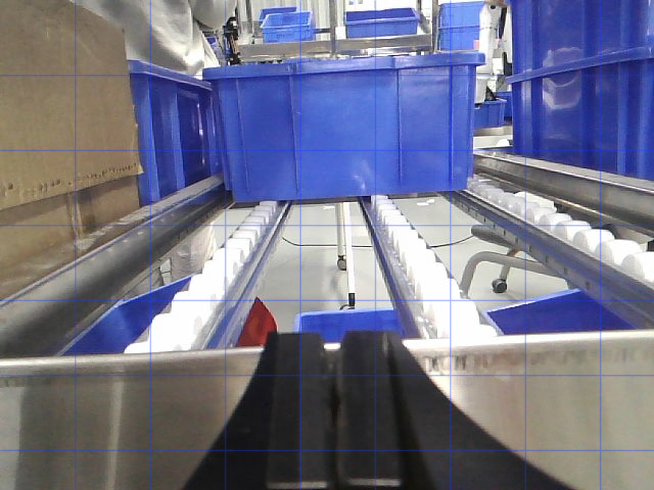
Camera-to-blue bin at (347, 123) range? 66.8 cm.
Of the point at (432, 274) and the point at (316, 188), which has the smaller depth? The point at (432, 274).
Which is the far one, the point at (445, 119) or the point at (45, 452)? The point at (445, 119).
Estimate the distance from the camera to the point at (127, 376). 18.8 cm.
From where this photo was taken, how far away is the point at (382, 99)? 66.1 cm.
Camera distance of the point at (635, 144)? 64.5 cm.
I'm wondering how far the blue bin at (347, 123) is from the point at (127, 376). 52.7 cm.
